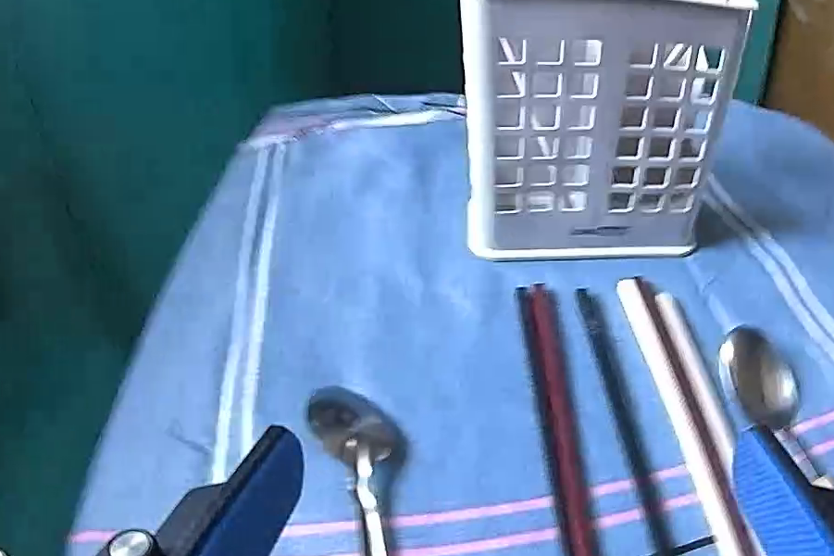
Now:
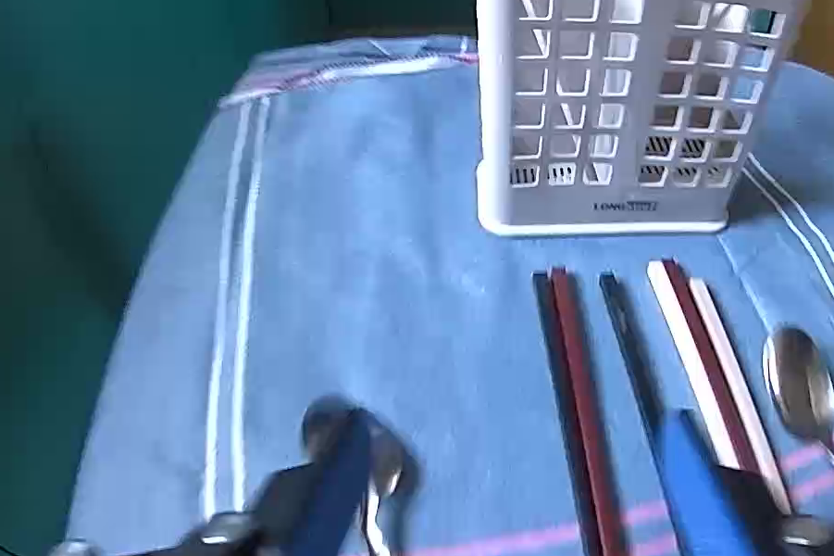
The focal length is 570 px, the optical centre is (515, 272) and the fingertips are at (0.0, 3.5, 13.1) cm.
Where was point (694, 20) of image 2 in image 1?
[648, 60]
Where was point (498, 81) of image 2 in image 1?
[482, 119]
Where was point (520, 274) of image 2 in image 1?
[503, 289]
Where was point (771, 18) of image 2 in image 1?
[717, 56]
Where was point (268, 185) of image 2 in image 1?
[283, 217]
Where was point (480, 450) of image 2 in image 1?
[463, 435]
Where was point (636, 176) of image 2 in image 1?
[606, 203]
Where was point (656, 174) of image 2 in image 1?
[624, 201]
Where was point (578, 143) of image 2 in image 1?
[553, 172]
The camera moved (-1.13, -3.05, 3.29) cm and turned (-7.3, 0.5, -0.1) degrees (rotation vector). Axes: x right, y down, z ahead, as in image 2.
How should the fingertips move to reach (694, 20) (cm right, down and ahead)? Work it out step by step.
In image 1: (648, 60)
Lens distortion: too large to triangulate
Estimated depth ~ 20.5 cm
Right of the camera ~ 7.2 cm
Down from the camera ~ -10.1 cm
Offset = (right, down, depth) - fingertips = (7.2, -10.1, 20.5) - (0.0, 3.5, 13.1) = (7.2, -13.6, 7.4) cm
Between the fingers? no
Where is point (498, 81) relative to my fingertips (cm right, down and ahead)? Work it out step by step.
In image 1: (482, 119)
Lens distortion: small
Corrected for the turn = (482, 119) rotated by (7.3, -0.5, 0.1) degrees = (476, 38)
Parallax in y = 38 - 81 = -43 px
Pixels from centre = 38 - 272 = -234 px
Depth = (focal length * move down - pixels from centre * move ahead) / parallax = (570 * (-3.05) - (-234) * 3.29) / (-43) = (-1738.5 - (-769.86)) / (-43) = -968.64 / (-43) = 22.5 cm
Right of the camera ~ -0.7 cm
Down from the camera ~ -7.9 cm
Offset = (right, down, depth) - fingertips = (-0.7, -7.9, 22.5) - (0.0, 3.5, 13.1) = (-0.7, -11.4, 9.4) cm
Between the fingers? no
